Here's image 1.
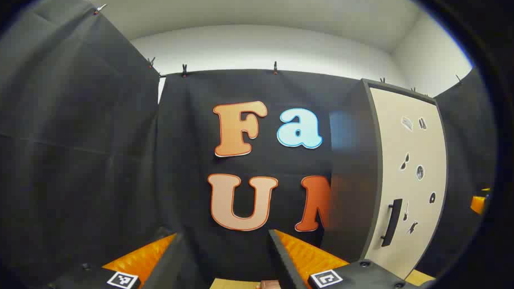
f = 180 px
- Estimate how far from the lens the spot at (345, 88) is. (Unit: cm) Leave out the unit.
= 104.9
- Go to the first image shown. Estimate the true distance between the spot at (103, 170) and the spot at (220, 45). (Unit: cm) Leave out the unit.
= 179.7
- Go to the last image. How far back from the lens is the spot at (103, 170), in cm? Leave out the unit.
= 47.5
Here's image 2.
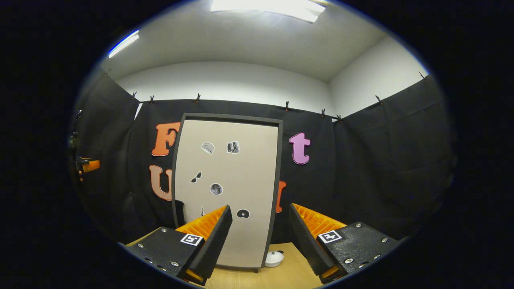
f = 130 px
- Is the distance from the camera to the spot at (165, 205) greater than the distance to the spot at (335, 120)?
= No
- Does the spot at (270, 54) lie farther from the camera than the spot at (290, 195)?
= Yes
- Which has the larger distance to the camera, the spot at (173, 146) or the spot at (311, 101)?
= spot at (311, 101)
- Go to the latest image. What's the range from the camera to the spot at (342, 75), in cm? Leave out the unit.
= 147.1
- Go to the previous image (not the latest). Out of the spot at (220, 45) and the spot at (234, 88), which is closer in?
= spot at (234, 88)
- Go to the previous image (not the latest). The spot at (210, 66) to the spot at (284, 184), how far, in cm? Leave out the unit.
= 98.5
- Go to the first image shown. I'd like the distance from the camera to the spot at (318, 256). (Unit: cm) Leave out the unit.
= 9.9
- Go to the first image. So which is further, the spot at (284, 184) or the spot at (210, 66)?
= spot at (210, 66)
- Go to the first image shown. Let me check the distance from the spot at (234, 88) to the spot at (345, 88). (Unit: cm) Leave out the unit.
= 73.8
